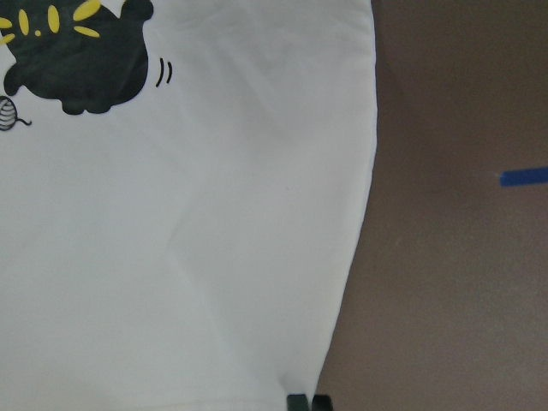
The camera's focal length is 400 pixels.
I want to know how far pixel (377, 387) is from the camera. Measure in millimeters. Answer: roughly 315 millimeters
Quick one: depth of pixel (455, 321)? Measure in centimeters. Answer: roughly 28.7 centimeters
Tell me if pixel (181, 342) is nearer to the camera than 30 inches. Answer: yes
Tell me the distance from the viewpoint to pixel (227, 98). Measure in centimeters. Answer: roughly 29.5 centimeters
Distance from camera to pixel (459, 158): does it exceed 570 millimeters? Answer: no
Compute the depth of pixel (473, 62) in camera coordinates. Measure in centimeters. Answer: roughly 24.8 centimeters
